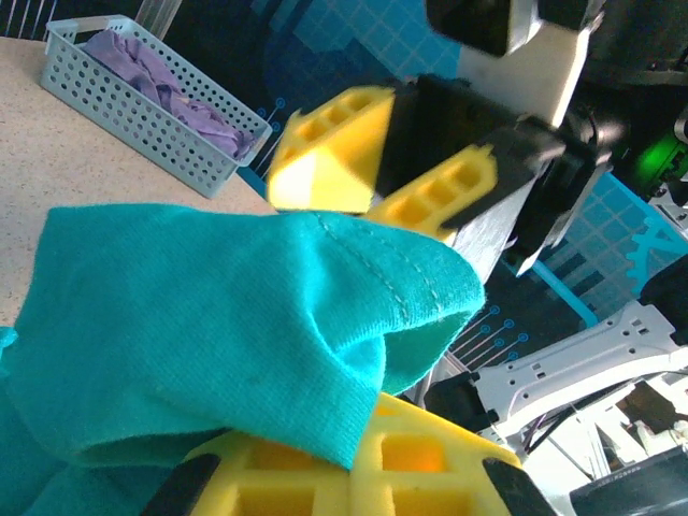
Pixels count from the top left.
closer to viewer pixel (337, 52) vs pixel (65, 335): Pixel (65, 335).
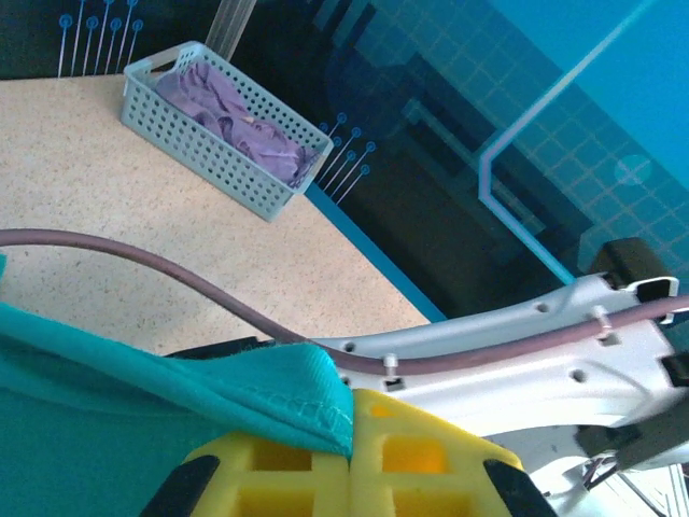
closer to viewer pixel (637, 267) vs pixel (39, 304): Pixel (637, 267).
